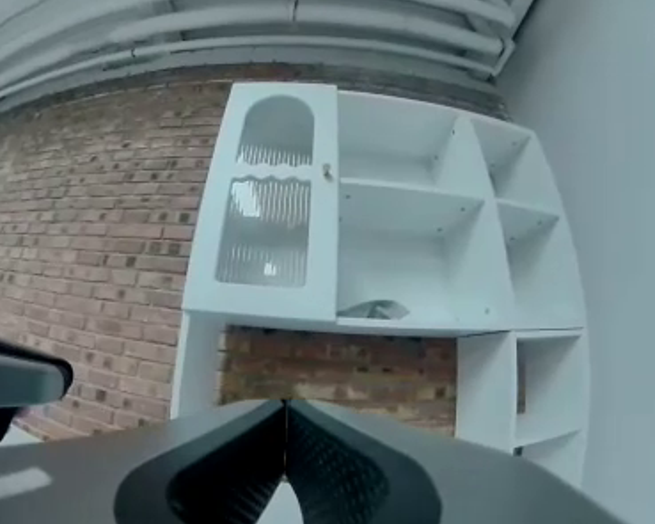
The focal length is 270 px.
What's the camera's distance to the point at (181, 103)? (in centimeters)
101.6 centimeters

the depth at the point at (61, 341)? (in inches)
25.5 inches

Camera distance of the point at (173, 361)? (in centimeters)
70.3 centimeters

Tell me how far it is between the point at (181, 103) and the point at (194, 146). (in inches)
11.9 inches

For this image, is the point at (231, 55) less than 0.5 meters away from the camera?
no

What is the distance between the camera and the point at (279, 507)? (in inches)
21.1 inches

